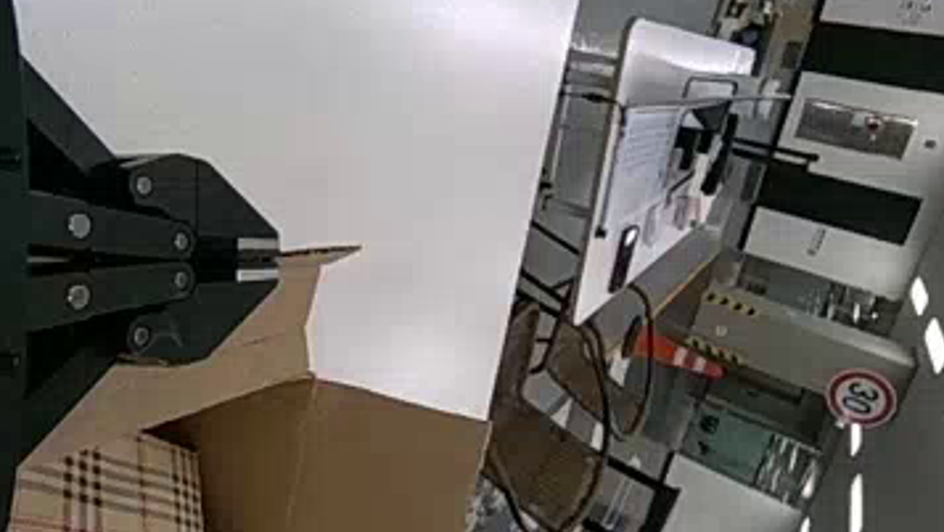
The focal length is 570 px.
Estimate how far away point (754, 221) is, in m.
9.787
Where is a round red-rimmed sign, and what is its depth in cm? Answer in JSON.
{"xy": [860, 390], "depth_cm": 428.8}
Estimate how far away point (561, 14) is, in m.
0.504
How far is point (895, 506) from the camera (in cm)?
566.7
